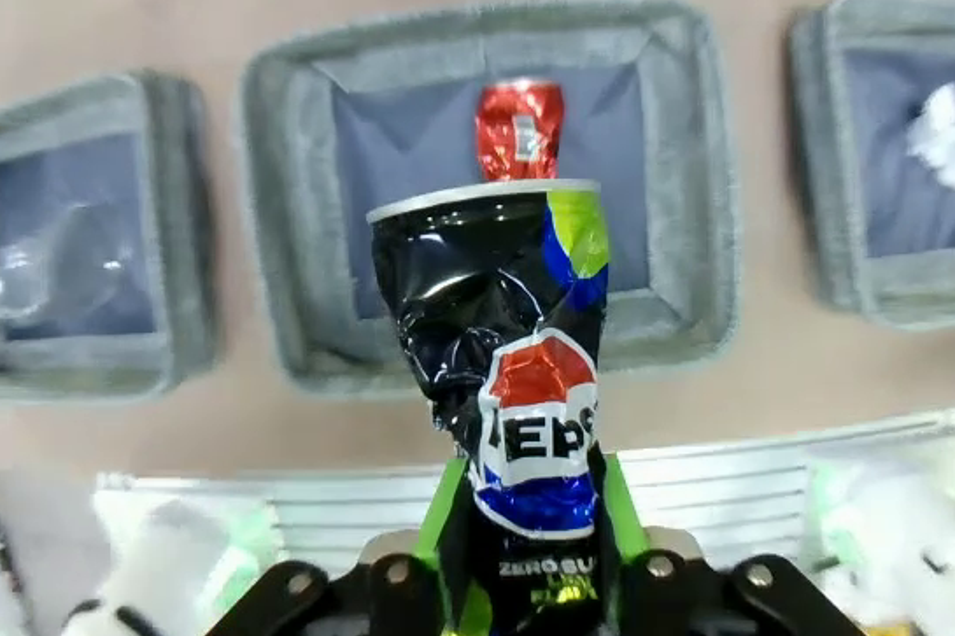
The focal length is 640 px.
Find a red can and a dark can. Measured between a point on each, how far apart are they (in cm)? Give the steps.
Red can: at (517, 109), depth ≈ 36.5 cm
Dark can: at (491, 270), depth ≈ 12.3 cm
Gap across the image ≈ 12.1 cm
Depth gap = 36.5 - 12.3 = 24.2 cm
Straight-line distance = √(gap across the image² + depth gap²) = √(12.1² + 24.2²) = 27.1 cm
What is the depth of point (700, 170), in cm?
37.5
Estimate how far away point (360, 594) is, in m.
0.108
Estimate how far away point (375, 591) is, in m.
0.105
